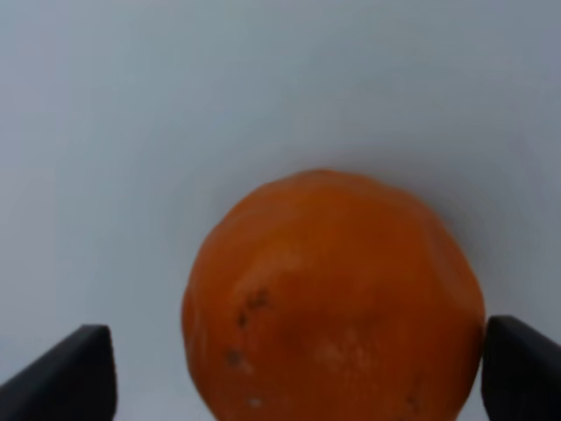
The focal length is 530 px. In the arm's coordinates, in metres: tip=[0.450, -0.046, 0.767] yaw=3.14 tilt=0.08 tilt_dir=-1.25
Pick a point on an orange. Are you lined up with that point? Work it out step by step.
Orange: pixel (333, 299)
Where the gripper would land: (299, 349)
Error right in the image ~ 0.006 m
Error up in the image ~ 0.020 m
Image right, in the arm's axes = (cos(yaw), sin(yaw)) = (cos(3.14), sin(3.14)) = (-1.000, 0.002)
Image up, in the arm's axes = (-sin(yaw), cos(yaw)) = (-0.002, -1.000)
Move = error right * image right + error up * image up = 0.006 * (-1.000, 0.002) + 0.020 * (-0.002, -1.000) = (-0.006, -0.020) m
Target = tip + move = (0.450, -0.046) + (-0.006, -0.020) = (0.444, -0.066) m
Distance to move = sqrt((-0.006)**2 + (-0.020)**2) = 0.021 m
Lined up (within 0.02 m)? 0.021 >= 0.02, so no
